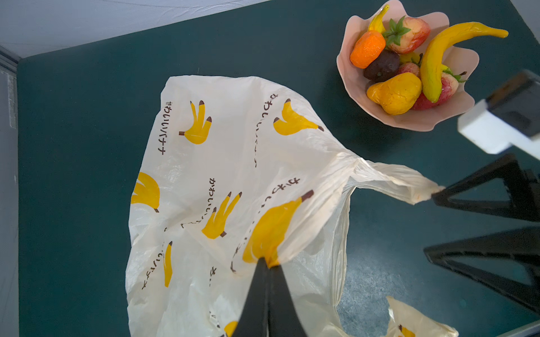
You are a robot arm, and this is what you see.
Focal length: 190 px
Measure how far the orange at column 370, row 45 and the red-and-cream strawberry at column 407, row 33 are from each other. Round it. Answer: 0.07 meters
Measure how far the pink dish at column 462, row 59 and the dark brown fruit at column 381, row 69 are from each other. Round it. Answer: 0.15 meters
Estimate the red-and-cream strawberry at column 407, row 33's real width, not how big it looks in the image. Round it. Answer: 0.07 meters
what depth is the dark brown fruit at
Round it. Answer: 0.35 meters
